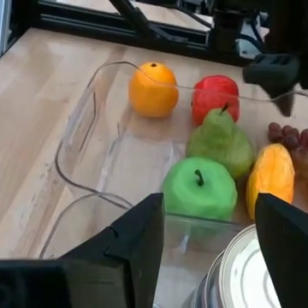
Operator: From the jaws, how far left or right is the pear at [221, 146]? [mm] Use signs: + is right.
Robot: 30
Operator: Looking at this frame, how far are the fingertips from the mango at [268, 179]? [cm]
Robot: 20.4
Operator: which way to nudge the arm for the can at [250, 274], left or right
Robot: right
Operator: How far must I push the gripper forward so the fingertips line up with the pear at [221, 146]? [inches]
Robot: 7.3
